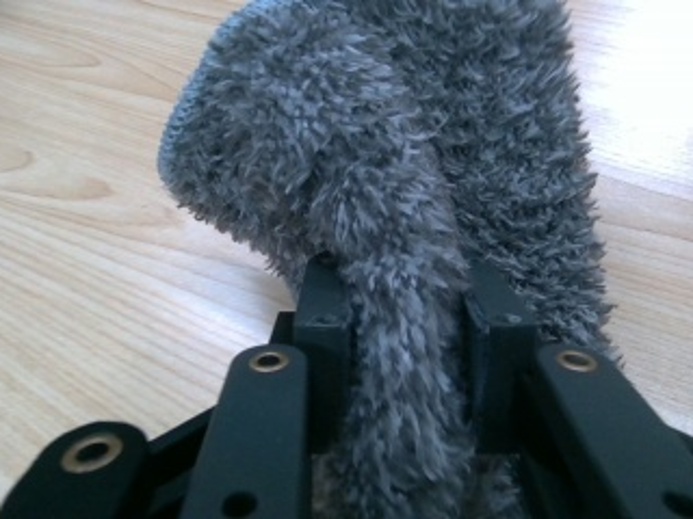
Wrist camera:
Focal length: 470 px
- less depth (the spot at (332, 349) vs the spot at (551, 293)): the spot at (332, 349)
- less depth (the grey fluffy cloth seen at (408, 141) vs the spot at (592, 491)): the spot at (592, 491)
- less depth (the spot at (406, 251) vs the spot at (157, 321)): the spot at (406, 251)
